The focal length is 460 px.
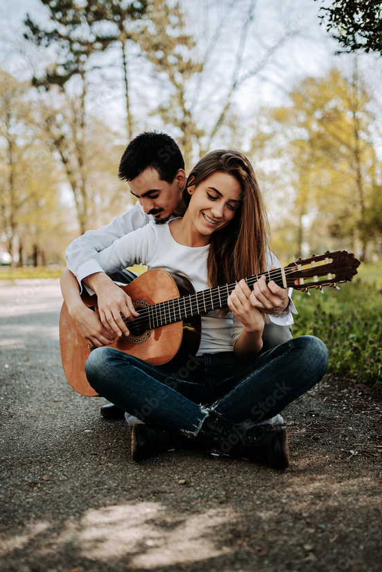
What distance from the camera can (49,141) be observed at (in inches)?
766

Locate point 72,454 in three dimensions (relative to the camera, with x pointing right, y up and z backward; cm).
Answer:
(-63, -90, -243)

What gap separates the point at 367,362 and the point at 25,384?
2817 millimetres

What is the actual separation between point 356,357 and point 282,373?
1.72 meters

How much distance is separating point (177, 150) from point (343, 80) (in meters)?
12.4

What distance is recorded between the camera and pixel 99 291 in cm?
275

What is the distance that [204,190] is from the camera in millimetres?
2669

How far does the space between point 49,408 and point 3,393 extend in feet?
1.78

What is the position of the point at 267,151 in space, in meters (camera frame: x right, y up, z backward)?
(2.84, 4.96, -17.33)

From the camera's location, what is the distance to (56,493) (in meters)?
2.00

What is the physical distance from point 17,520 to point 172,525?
610 mm

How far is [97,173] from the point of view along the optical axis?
71.7 feet

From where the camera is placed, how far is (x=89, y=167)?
19.5 metres

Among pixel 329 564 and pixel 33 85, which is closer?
pixel 329 564

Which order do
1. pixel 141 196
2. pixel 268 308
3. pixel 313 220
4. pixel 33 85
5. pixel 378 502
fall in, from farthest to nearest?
pixel 313 220 → pixel 33 85 → pixel 141 196 → pixel 268 308 → pixel 378 502

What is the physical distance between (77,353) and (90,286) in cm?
44

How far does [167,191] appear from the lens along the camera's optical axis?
3.28 metres

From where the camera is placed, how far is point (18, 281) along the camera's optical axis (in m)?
16.5

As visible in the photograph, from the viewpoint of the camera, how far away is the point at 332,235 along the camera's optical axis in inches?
928

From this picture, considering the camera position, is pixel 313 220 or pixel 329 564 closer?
pixel 329 564

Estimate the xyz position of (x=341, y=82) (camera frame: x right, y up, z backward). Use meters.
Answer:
(4.55, 6.13, -14.23)

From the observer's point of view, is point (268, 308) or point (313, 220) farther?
point (313, 220)

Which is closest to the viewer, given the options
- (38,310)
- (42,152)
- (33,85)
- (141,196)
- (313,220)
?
(141,196)
